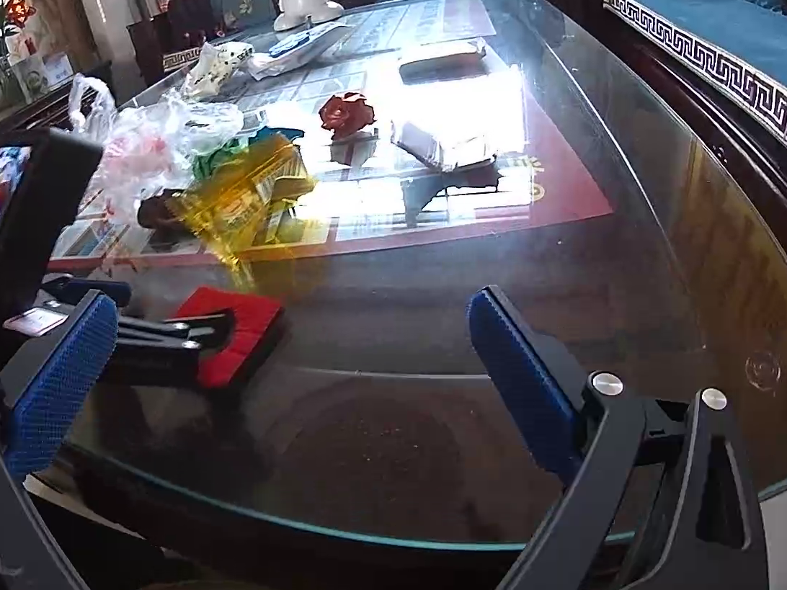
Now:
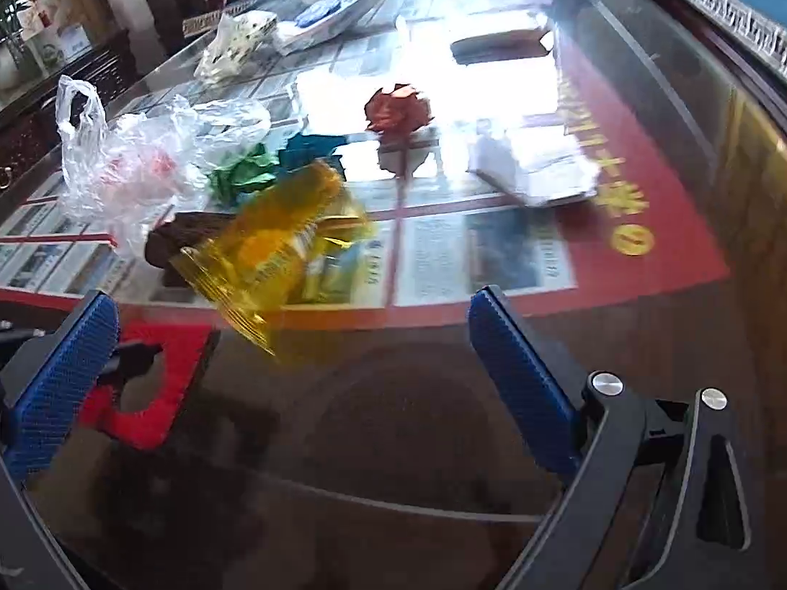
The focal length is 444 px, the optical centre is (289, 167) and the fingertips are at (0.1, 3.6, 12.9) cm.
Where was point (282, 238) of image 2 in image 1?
[249, 196]
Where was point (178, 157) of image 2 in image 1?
[169, 139]
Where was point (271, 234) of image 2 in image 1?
[240, 192]
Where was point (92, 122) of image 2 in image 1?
[103, 109]
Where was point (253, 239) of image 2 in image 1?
[226, 197]
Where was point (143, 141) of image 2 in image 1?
[144, 123]
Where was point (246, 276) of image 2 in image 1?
[220, 226]
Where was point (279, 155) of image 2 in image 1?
[248, 143]
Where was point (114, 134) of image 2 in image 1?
[118, 120]
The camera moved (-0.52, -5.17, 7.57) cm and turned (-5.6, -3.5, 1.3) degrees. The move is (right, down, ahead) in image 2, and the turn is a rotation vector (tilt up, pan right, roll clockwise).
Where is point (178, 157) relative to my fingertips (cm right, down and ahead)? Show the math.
In image 1: (169, 139)
Lens distortion: small
With the camera's turn undone = (169, 139) rotated by (5.6, 3.5, -1.3) degrees = (195, 98)
Shift in y = 98 - 157 = -59 px
Pixels from centre = 98 - 167 = -69 px
Depth = (focal length × move down - pixels from centre × move ahead) / shift = (444 × (-5.17) - (-69) × 7.57) / (-59) = (-2295.48 - (-522.33)) / (-59) = -1773.15 / (-59) = 30.1 cm
Right of the camera ≈ -7.7 cm
Down from the camera ≈ -0.7 cm
From the fingertips = (right, down, depth) - fingertips = (-7.7, -0.7, 30.1) - (0.1, 3.6, 12.9) = (-7.8, -4.3, 17.2) cm
Would closing now pinch that exact spot? no
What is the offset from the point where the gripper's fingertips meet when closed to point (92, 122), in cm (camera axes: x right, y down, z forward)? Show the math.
In image 1: (103, 109)
Lens distortion: small
With the camera's turn undone = (103, 109) rotated by (5.6, 3.5, -1.3) degrees = (130, 70)
Shift in y = 70 - 122 = -52 px
Pixels from centre = 70 - 167 = -97 px
Depth = (focal length × move down - pixels from centre × move ahead) / shift = (444 × (-5.17) - (-97) × 7.57) / (-52) = (-2295.48 - (-734.29)) / (-52) = -1561.19 / (-52) = 30.0 cm
Right of the camera ≈ -14.3 cm
Down from the camera ≈ -3.3 cm
From the fingertips = (right, down, depth) - fingertips = (-14.3, -3.3, 30.0) - (0.1, 3.6, 12.9) = (-14.4, -6.9, 17.1) cm
Would closing now pinch that exact spot? no
